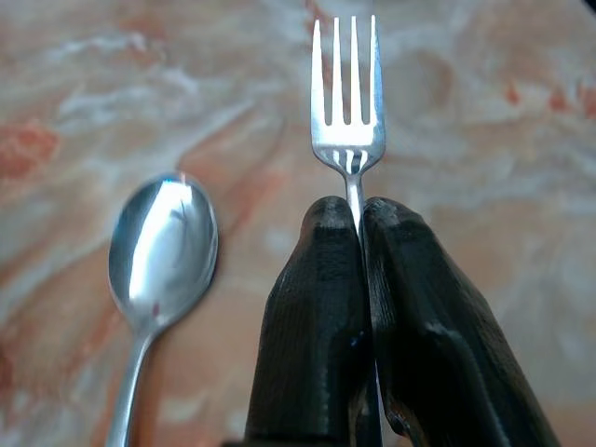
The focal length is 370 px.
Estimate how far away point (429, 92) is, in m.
0.21
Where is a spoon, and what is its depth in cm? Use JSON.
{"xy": [162, 256], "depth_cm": 12.4}
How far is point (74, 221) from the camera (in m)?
0.16
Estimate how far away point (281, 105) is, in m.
0.21
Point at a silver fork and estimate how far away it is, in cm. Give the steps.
Location: (352, 146)
Opposite edges: (311, 133), (383, 128)
Size in pixels = √((383 − 311)² + (133 − 128)²) = 72 px
True size ≈ 2.6 cm
Depth = focal length × true size ÷ size in pixels = 370 × 2.6 ÷ 72 = 13.4 cm
